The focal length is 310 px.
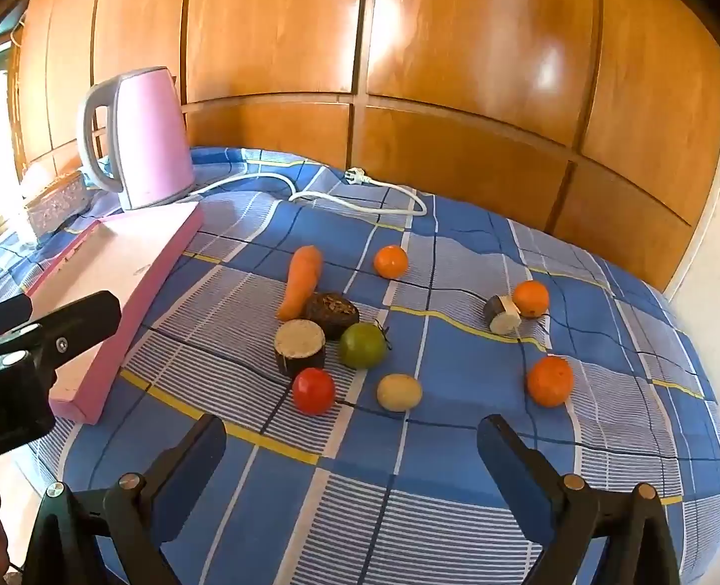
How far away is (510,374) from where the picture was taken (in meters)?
0.220

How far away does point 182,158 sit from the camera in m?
0.402

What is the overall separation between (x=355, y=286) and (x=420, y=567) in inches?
9.36

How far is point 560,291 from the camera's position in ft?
1.083

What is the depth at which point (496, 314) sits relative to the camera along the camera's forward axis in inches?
9.73

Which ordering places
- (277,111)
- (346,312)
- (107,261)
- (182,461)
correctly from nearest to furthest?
(182,461) → (346,312) → (107,261) → (277,111)

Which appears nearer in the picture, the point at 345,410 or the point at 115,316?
the point at 115,316

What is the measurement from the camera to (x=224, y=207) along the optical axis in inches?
15.29

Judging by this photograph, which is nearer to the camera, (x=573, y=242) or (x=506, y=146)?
(x=506, y=146)

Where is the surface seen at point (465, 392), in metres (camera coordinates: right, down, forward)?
(0.076, 0.070, 0.203)

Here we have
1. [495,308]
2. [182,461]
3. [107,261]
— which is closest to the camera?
[182,461]

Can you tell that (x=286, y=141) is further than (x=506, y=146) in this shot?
Yes

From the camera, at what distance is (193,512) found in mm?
113

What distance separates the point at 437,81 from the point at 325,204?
28.4 cm

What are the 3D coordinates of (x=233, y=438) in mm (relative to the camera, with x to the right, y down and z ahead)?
(-74, 84, 153)

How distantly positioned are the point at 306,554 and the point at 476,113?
22.40 inches

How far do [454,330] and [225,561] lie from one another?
0.239 m

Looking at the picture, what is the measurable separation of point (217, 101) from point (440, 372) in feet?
2.053

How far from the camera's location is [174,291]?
251 millimetres

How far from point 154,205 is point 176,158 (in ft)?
0.268

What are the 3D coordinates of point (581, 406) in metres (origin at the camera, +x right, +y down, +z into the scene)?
(0.186, 0.089, 0.193)

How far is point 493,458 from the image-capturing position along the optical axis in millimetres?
85

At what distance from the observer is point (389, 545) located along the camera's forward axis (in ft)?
0.379
